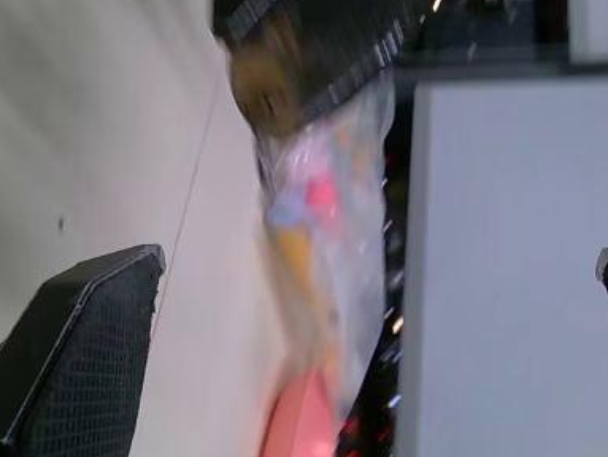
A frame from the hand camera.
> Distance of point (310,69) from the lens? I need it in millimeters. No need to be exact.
105 mm.
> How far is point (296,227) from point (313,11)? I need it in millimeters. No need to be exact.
340 mm.
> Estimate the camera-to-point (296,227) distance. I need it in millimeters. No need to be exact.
440 mm.
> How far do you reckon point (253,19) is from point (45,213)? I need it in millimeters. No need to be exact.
122 mm.
